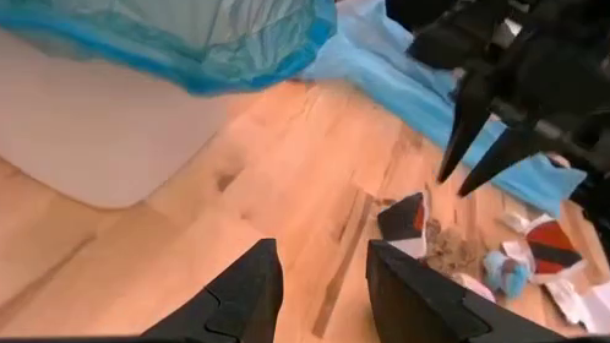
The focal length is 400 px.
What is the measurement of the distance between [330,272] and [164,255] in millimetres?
139

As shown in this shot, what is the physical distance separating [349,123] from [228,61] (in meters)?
0.37

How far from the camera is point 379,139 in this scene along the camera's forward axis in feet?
1.82

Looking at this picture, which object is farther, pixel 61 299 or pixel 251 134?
pixel 251 134

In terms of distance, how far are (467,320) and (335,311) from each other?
26.7 cm

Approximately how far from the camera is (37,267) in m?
0.23

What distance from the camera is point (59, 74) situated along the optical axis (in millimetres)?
213

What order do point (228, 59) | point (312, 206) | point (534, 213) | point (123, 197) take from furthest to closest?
point (534, 213) → point (312, 206) → point (123, 197) → point (228, 59)

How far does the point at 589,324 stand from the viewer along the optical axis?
0.45m

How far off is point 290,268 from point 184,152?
13.2 cm

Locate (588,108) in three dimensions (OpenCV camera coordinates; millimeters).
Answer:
(176, -39, 254)

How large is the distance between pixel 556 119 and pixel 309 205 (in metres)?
0.22

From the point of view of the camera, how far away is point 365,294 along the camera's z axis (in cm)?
34.2

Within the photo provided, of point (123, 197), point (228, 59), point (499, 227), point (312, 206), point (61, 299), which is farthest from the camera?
point (499, 227)

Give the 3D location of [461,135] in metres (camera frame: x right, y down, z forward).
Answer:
(0.127, -0.029, 0.331)

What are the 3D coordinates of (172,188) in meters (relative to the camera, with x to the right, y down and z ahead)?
(-0.112, 0.014, 0.329)

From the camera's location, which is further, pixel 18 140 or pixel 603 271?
pixel 603 271

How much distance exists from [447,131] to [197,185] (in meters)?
0.43

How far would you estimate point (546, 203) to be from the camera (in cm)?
61.4

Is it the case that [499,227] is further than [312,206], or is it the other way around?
[499,227]

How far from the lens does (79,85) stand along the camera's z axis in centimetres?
21.5

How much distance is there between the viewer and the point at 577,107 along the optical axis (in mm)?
259

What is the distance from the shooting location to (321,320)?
0.993ft
